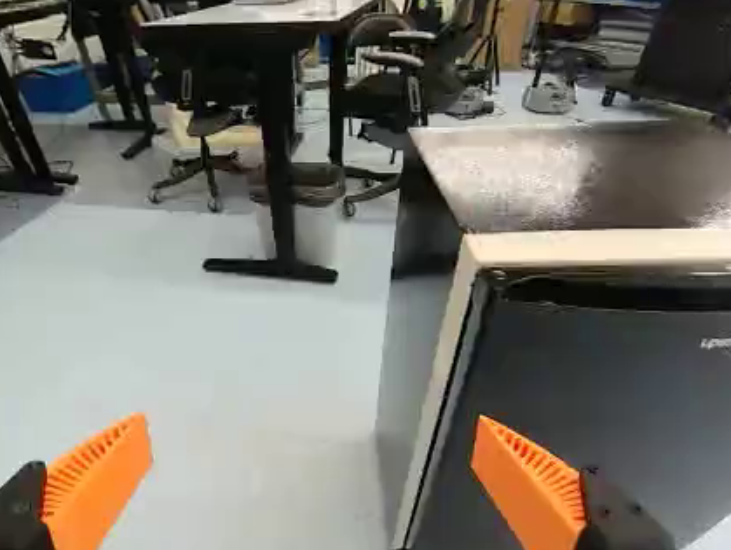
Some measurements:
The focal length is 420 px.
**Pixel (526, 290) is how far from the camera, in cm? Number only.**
36.2

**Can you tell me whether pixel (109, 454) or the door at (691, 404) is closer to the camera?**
pixel (109, 454)

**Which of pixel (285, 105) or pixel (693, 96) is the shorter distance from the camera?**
pixel (285, 105)

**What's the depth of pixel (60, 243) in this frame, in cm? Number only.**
192.5

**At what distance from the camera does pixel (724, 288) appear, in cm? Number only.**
38.3

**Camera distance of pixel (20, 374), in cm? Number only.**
122.3

